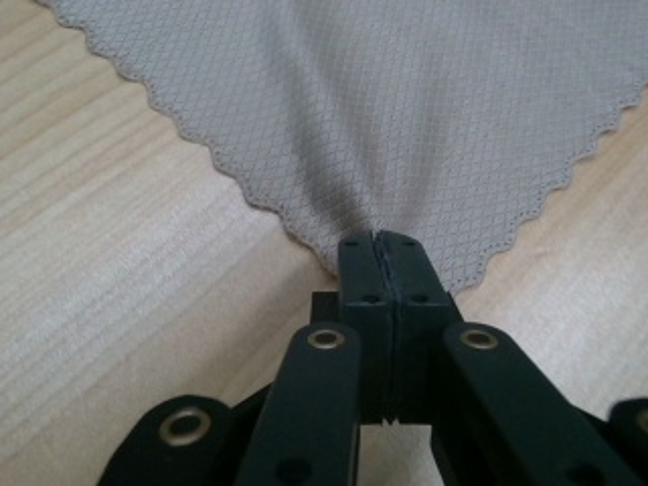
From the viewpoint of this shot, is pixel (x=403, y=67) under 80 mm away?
No
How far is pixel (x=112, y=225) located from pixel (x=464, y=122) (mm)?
105 mm
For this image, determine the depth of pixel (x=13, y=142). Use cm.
12.2 cm
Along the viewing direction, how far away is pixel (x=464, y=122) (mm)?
133 mm
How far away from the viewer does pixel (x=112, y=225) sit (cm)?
11.6 cm
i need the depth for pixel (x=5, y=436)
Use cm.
9.9 cm
